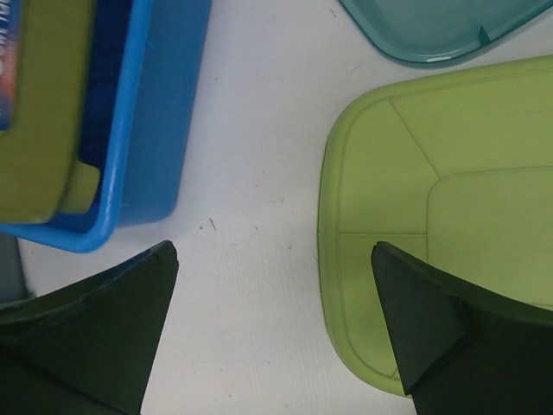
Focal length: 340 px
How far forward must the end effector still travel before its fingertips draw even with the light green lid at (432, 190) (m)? About 0.080 m.
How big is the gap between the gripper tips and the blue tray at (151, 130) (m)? About 0.226 m.
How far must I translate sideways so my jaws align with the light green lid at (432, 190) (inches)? 4.3 in right.
